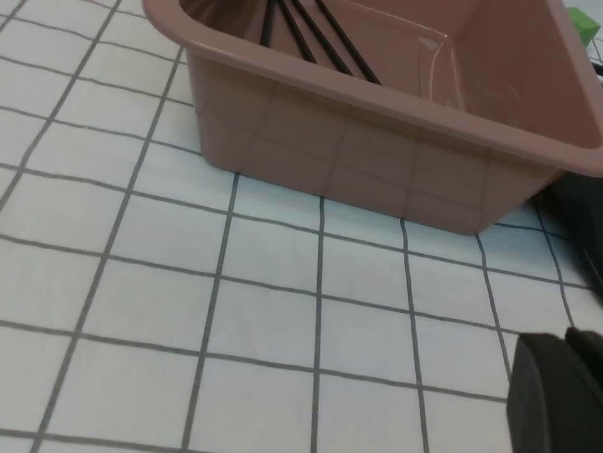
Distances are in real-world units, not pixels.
What distance is there between the spot at pixel (509, 339) and the spot at pixel (527, 181)?
That's roughly 85 mm.

When you look at this photo, can you tell me which of the two, the spot at pixel (292, 355) or the spot at pixel (411, 175), is positioned farther away from the camera that took it?
The spot at pixel (411, 175).

Which one is farther, camera-wise: the spot at pixel (527, 181) or the spot at pixel (576, 412)?
The more distant is the spot at pixel (527, 181).

